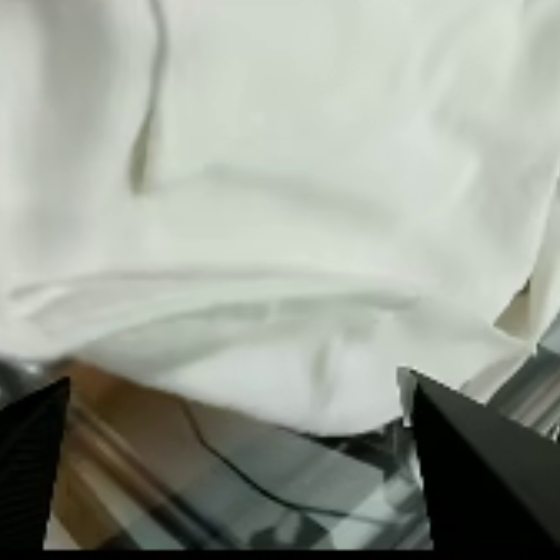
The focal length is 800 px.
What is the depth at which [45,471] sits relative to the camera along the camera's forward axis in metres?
0.12

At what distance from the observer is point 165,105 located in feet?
0.75

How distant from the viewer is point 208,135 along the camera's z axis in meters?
0.25

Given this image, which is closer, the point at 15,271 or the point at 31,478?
the point at 31,478

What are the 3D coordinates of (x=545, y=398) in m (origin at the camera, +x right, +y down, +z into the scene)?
(0.208, 0.093, 0.644)

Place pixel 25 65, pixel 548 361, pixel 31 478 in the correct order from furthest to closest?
pixel 548 361, pixel 25 65, pixel 31 478

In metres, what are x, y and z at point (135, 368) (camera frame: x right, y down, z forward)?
(-0.046, 0.028, 0.253)

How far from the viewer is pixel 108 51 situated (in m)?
0.20

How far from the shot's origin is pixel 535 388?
0.63m

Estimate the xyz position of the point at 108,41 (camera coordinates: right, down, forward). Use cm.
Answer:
(-4.4, -6.1, 20.2)

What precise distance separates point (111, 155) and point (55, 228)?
0.085ft

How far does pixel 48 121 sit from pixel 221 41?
0.06 meters

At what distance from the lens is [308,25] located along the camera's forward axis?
0.869ft

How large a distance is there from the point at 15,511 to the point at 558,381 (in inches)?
24.16

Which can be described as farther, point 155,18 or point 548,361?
point 548,361

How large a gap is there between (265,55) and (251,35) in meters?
0.01

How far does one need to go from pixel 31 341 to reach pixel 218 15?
0.11 metres

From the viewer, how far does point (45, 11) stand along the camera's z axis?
0.613 ft

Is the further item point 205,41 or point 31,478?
point 205,41

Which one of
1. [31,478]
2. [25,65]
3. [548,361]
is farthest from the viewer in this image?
[548,361]

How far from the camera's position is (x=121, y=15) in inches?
7.96

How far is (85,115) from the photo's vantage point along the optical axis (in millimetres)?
209
